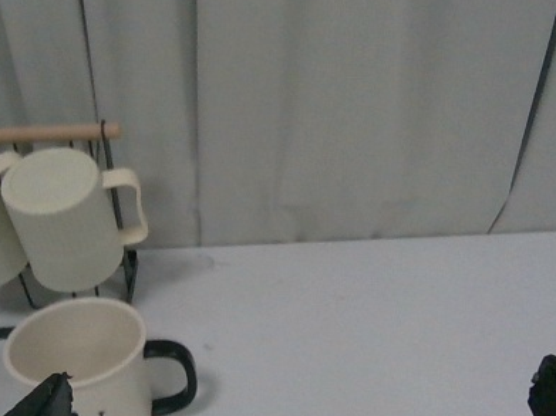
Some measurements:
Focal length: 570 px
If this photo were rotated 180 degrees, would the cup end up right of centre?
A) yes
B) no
A)
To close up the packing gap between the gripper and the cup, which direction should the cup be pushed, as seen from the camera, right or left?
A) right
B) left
A)
